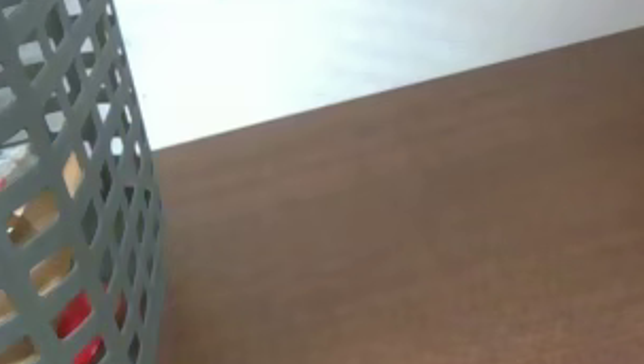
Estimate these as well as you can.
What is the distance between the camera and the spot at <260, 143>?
roughly 23.4 in
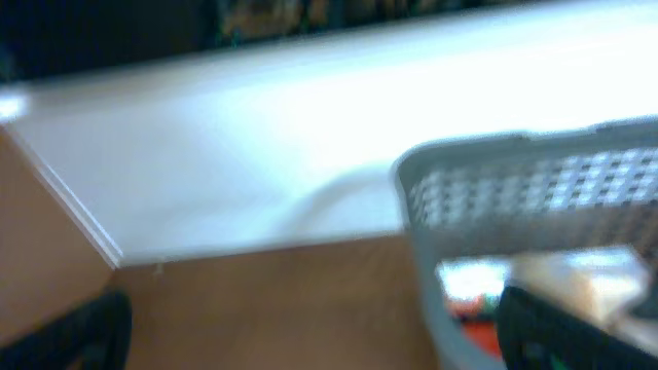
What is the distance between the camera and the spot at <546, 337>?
roughly 3.0 in
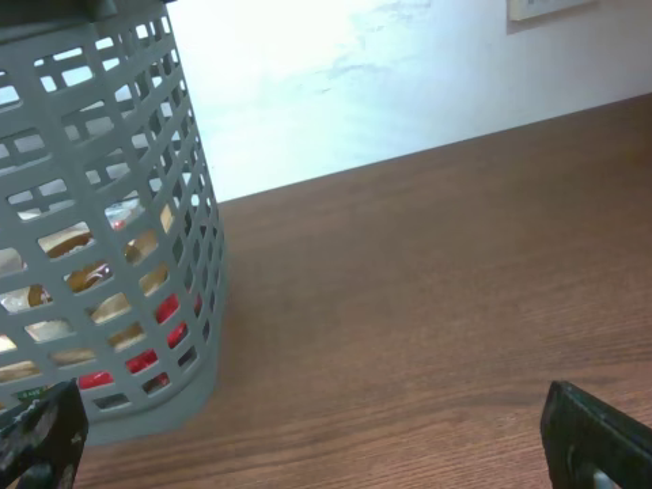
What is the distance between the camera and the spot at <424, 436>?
roughly 10.6 in
